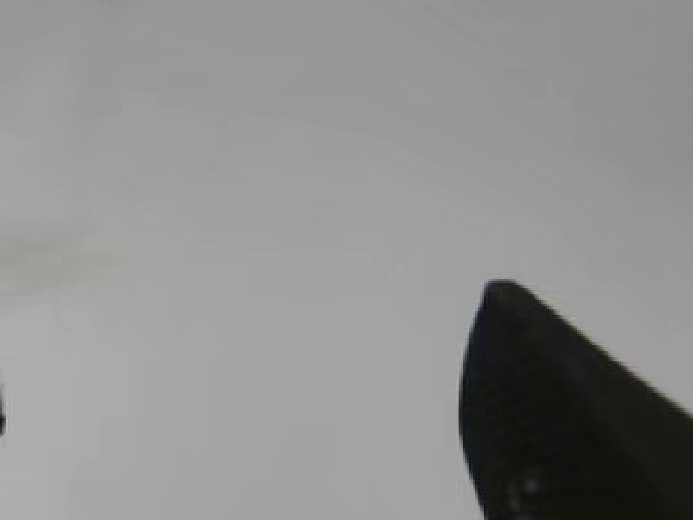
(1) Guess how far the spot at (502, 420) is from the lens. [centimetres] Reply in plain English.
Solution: 11.2cm, roughly.
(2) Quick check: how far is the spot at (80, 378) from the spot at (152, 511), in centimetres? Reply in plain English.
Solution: My estimate is 5.5cm.
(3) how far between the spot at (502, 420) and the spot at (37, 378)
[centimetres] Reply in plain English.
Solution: Roughly 26.0cm in a straight line.
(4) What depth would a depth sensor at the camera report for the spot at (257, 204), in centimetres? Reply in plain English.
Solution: It's about 38.3cm away.
